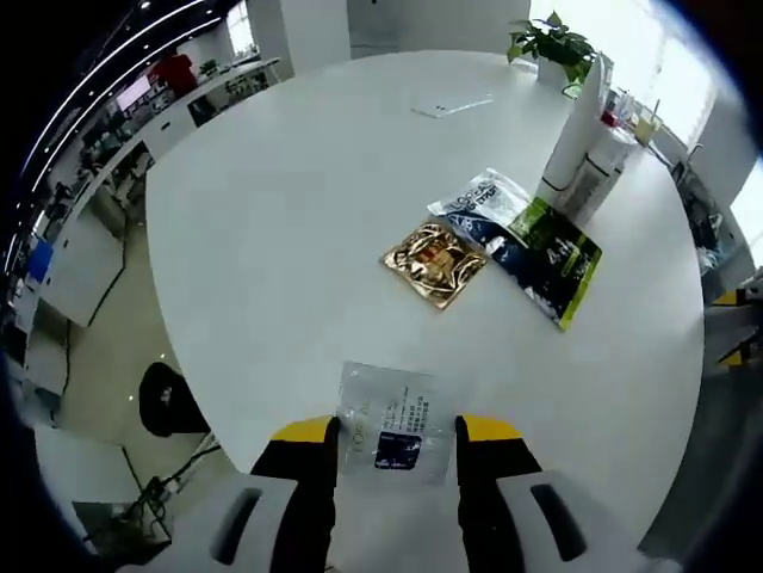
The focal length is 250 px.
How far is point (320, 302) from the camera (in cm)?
17.3
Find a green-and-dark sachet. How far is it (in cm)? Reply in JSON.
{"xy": [545, 257], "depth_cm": 18.7}
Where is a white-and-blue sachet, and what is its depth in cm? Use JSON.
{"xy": [479, 197], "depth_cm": 21.6}
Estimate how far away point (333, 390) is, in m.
0.15
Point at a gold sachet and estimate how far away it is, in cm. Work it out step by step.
Position in the image: (435, 257)
Edge pixels: (407, 236), (464, 286)
Span in the image = √((464 - 407)² + (286 - 236)²) = 76 px
Real span ≈ 5.9 cm
Distance from the camera = focal length × real span / span in the image = 250 × 5.9 / 76 = 19.4 cm
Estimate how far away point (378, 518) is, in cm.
11.2
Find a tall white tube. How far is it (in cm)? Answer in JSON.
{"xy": [572, 125], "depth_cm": 12.8}
